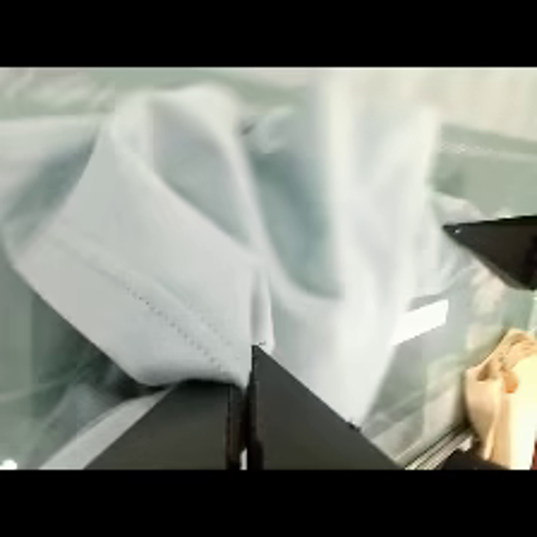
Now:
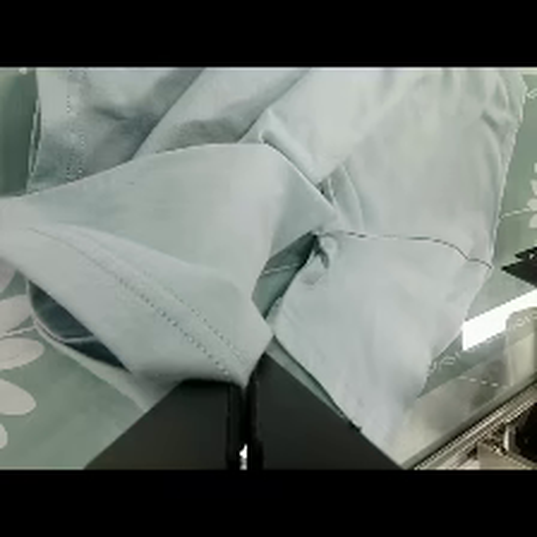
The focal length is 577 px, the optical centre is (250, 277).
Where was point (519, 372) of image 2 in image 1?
[436, 426]
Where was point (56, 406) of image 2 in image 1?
out of view
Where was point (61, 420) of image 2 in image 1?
out of view
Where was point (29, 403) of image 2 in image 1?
out of view
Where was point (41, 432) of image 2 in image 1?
out of view
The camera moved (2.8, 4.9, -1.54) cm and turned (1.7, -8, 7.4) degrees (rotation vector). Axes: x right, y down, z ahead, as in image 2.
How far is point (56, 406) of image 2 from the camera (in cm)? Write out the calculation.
Same point in image 1: out of view, so can't triangulate
Estimated depth: about 26.7 cm
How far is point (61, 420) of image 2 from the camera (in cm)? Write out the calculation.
Same point in image 1: out of view, so can't triangulate
Estimated depth: about 26.9 cm
